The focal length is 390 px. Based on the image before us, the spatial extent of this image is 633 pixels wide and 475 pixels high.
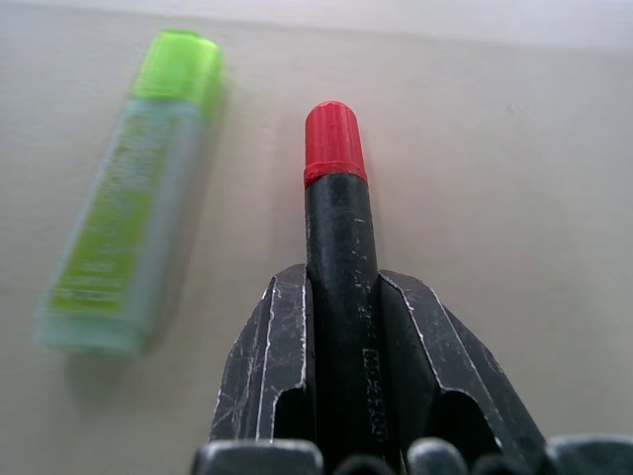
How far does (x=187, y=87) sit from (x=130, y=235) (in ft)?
0.19

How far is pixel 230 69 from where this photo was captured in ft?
0.49

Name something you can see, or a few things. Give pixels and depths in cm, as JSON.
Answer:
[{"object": "red marker", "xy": [336, 217], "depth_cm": 9.7}]

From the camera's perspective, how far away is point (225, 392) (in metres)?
0.06

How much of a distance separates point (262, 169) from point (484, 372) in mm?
89

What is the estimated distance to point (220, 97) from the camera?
141mm

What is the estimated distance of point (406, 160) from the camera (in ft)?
0.43

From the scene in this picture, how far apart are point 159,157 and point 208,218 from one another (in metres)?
0.02

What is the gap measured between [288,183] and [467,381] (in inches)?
3.23

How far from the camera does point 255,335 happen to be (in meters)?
0.07

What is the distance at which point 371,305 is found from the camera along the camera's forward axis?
3.30 inches

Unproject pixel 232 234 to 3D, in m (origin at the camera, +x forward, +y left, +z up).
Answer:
(0.112, 0.023, 0.001)

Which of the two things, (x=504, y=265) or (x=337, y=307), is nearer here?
(x=337, y=307)

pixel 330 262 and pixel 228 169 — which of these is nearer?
pixel 330 262

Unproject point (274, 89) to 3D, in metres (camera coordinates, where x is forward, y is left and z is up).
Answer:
(0.146, 0.014, 0.055)

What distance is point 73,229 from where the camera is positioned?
103mm

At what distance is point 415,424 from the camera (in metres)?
0.06
